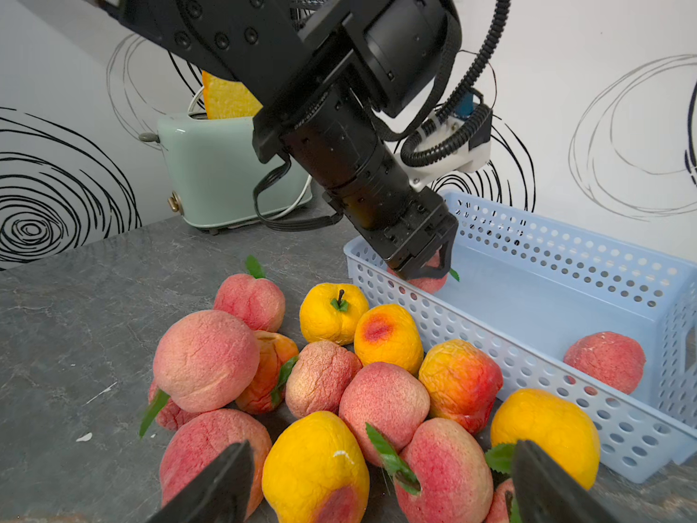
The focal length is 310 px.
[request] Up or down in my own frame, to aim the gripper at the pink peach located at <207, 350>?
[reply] Down
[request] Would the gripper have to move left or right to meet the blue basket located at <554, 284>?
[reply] Right
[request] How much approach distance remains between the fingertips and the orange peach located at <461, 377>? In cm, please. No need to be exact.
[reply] Roughly 13cm
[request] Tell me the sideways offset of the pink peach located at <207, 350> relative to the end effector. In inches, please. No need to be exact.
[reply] 5in left
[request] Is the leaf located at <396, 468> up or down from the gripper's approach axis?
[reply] Down
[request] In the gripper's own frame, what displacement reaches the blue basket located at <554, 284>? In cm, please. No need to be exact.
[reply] 25cm right, 12cm down, 34cm forward
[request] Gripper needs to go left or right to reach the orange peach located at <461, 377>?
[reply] Right
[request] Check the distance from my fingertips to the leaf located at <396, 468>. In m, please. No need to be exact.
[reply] Roughly 0.13m
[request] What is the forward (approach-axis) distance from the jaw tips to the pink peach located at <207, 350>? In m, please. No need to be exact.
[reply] Roughly 0.10m
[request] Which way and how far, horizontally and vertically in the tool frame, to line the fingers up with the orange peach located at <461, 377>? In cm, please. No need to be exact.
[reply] 6cm right, 9cm down
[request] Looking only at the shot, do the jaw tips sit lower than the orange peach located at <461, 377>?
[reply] Yes
